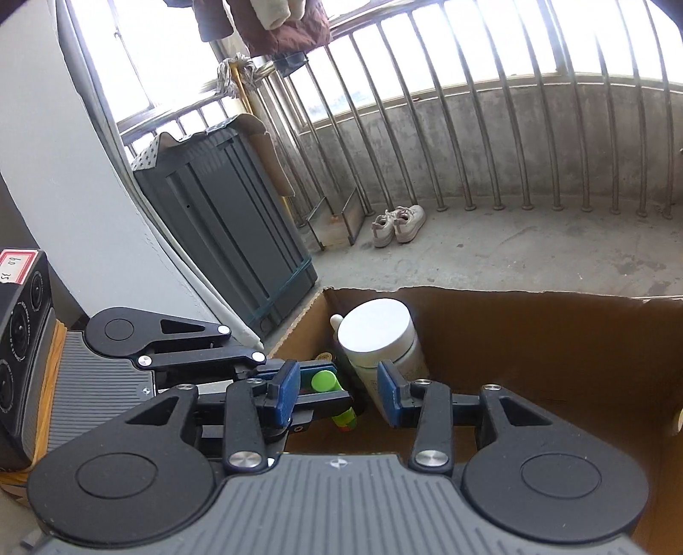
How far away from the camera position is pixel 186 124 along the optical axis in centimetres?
126.1

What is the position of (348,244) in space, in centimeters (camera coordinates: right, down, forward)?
(5.4, -21.8, 148.6)

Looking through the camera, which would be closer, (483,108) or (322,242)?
(483,108)

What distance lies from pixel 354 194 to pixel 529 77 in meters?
1.020

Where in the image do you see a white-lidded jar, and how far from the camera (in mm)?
(378, 331), 198 mm

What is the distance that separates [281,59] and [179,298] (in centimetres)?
85.2

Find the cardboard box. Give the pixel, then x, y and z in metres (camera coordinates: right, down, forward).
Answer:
[533,337], at (0.128, 0.029, 0.178)

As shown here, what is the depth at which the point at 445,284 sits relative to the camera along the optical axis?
3.409ft

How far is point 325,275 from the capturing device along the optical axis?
1366mm

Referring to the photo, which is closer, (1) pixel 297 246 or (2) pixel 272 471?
(2) pixel 272 471

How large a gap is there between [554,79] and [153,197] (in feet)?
4.638

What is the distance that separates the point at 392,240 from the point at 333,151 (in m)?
0.584

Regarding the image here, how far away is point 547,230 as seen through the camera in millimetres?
1010

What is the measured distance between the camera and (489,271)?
99.3cm

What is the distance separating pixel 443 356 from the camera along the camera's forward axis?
23.5 centimetres

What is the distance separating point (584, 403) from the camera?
0.179m

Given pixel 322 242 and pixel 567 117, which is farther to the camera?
pixel 322 242

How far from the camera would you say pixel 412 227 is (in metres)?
1.297

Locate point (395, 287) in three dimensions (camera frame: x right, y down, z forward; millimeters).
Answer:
(210, -15, 1131)
